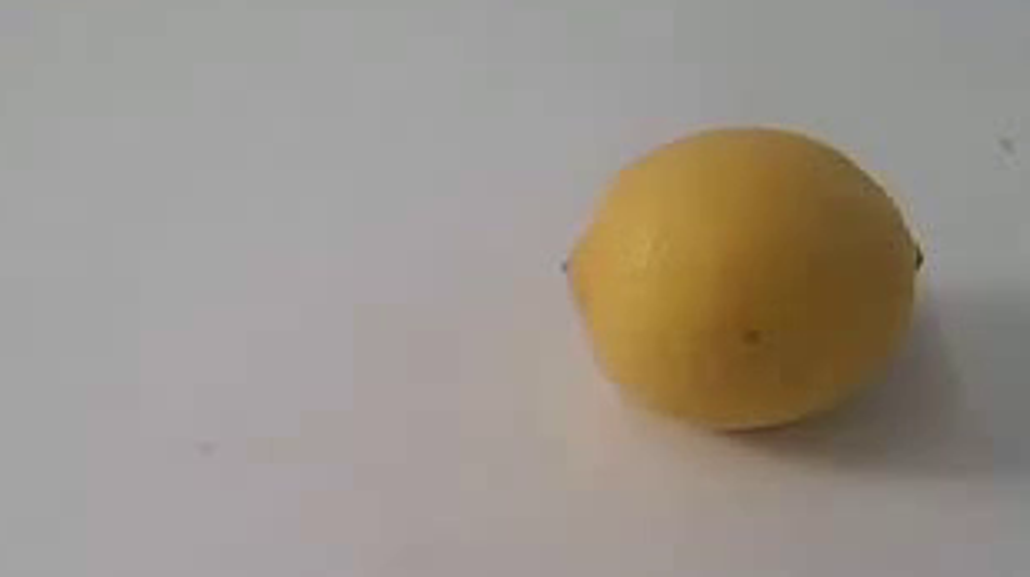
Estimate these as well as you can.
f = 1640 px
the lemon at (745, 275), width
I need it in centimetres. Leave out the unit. 6.0
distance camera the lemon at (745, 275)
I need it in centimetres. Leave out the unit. 28.1
